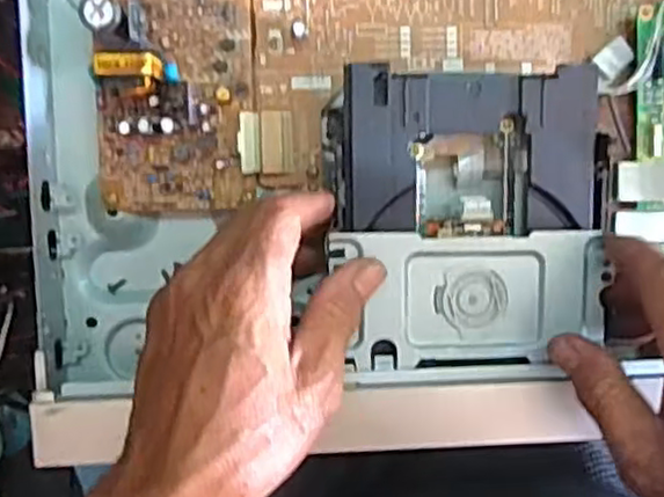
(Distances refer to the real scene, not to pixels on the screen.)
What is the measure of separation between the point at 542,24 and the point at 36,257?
27.6 cm

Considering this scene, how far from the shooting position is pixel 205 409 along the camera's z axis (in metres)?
0.302

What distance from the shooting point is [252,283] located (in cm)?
30.9

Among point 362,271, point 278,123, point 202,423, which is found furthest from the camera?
point 278,123

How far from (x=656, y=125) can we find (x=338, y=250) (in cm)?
17.4

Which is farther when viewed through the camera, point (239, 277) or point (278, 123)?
point (278, 123)

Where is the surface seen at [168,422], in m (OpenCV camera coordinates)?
(-0.063, 0.068, 0.307)

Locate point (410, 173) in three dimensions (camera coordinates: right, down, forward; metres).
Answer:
(0.038, -0.036, 0.372)

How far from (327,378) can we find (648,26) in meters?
0.238

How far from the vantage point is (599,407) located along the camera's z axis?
327 mm

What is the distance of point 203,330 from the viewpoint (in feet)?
1.013

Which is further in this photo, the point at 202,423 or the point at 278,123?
the point at 278,123

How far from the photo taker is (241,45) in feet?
1.305

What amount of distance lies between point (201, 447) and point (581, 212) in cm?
20.8

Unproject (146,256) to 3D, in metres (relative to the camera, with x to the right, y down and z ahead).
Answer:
(-0.096, 0.005, 0.418)

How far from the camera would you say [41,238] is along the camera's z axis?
385 mm

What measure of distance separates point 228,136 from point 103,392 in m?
0.139

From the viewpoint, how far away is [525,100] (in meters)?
0.367

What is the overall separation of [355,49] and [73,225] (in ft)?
0.555

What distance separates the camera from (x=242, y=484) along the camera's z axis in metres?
0.305

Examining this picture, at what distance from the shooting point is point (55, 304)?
0.411 meters

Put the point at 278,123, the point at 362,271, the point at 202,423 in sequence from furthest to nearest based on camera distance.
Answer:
the point at 278,123
the point at 362,271
the point at 202,423
